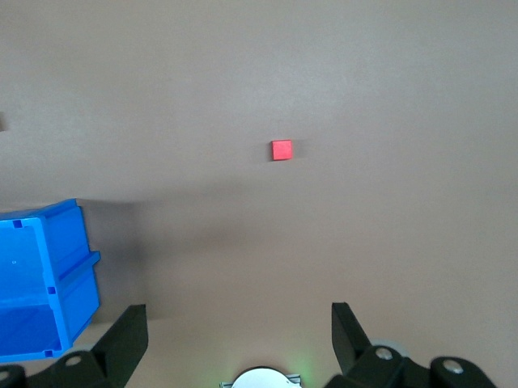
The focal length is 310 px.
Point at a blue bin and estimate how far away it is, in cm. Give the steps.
Location: (49, 297)
Edge pixels: (50, 205), (50, 356)
Span in pixels = 356 − 205 = 151 px
Physical span ≈ 25.7 cm
Distance = focal length × physical span ÷ span in pixels = 310 × 25.7 ÷ 151 = 52.8 cm
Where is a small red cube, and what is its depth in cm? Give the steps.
Location: (281, 147)
Edge pixels: (272, 150), (292, 150)
Span in pixels = 292 − 272 = 20 px
Physical span ≈ 3.8 cm
Distance = focal length × physical span ÷ span in pixels = 310 × 3.8 ÷ 20 = 58.9 cm
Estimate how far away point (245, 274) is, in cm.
66.7
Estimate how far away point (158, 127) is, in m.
0.602
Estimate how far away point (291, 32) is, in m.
0.572
